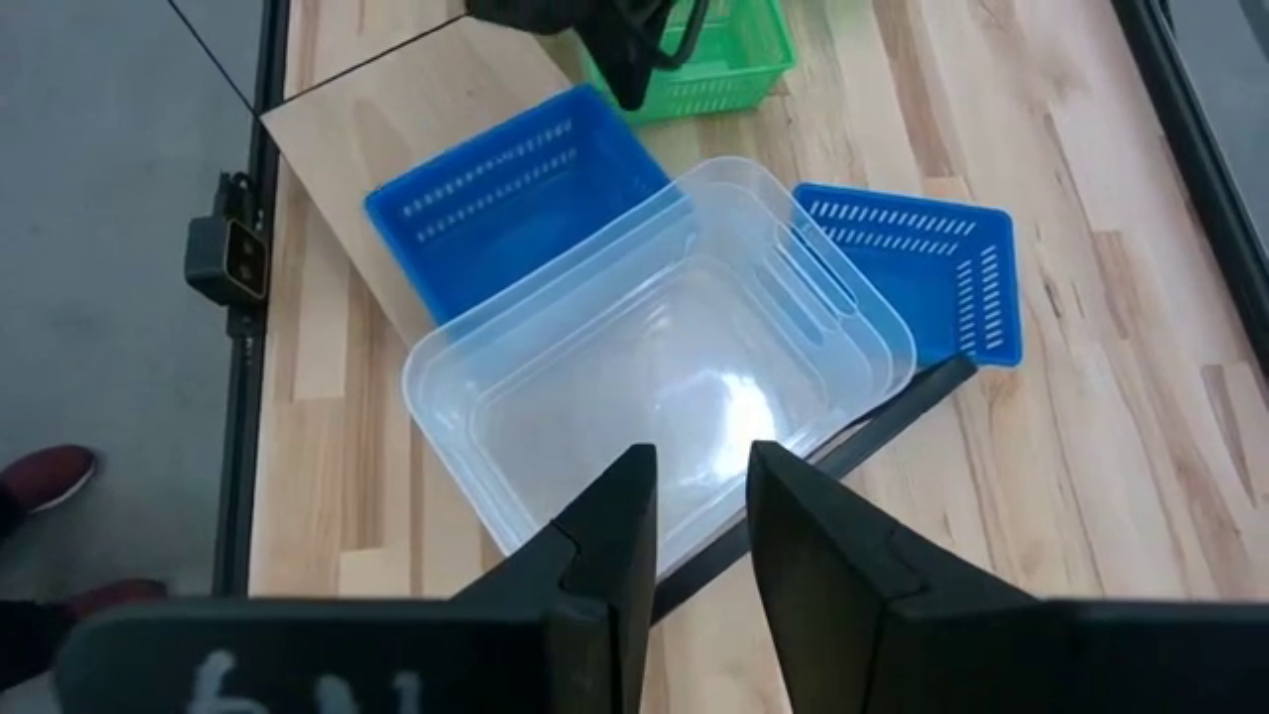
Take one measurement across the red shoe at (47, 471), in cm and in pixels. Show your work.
Actual span ≈ 10.1 cm
Edges: (38, 452), (63, 502)
Span in the image = √((63 − 38)² + (502 − 452)²) = 56 px
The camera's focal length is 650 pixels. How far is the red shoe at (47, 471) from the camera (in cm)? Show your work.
Distance from the camera = focal length × actual span / span in the image = 650 × 10.1 / 56 = 117.2 cm
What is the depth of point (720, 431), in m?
0.40
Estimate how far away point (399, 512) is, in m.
0.41
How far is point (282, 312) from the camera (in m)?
0.45
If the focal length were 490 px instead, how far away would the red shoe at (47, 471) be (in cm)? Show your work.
Distance from the camera = focal length × actual span / span in the image = 490 × 10.1 / 56 = 88.4 cm
